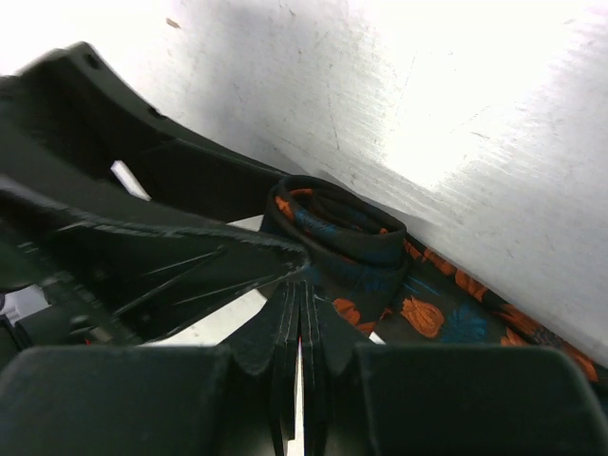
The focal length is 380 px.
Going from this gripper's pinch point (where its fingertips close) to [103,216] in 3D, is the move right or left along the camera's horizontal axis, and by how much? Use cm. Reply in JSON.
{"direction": "left", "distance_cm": 6.0}

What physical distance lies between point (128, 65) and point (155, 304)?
19.3 centimetres

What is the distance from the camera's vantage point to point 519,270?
148 millimetres

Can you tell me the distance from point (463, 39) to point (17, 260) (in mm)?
173

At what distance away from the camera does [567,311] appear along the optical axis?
142 mm

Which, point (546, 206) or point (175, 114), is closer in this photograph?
point (546, 206)

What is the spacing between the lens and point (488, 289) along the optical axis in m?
0.157

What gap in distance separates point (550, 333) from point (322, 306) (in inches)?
4.04

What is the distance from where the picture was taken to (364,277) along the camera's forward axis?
0.160 m

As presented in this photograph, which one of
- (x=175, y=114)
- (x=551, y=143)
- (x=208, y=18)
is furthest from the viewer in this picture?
(x=175, y=114)

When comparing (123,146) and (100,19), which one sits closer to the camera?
(123,146)

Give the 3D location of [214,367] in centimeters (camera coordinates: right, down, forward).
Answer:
(-0.7, 1.2, 3.1)

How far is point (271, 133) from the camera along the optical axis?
8.00 inches

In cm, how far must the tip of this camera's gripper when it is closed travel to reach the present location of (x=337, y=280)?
2.1

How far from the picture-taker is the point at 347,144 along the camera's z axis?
0.583ft

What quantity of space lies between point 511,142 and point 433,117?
0.100 feet

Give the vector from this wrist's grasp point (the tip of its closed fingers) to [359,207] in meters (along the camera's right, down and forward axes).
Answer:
(0.030, -0.028, 0.027)

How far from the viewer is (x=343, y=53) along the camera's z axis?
16.4cm

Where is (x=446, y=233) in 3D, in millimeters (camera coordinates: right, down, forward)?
(62, 3, 162)

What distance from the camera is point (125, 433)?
2.8 centimetres

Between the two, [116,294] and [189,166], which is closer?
[116,294]

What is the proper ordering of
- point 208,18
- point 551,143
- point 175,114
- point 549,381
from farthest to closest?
point 175,114 > point 208,18 > point 551,143 > point 549,381

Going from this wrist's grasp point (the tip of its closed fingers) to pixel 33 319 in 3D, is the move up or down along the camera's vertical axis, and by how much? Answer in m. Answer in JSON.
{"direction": "down", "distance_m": 0.089}

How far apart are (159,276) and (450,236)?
12.2 cm

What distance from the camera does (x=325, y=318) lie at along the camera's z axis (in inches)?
3.89

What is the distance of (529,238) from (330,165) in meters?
0.093

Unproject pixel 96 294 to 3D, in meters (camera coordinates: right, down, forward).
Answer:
(-0.075, 0.025, 0.136)
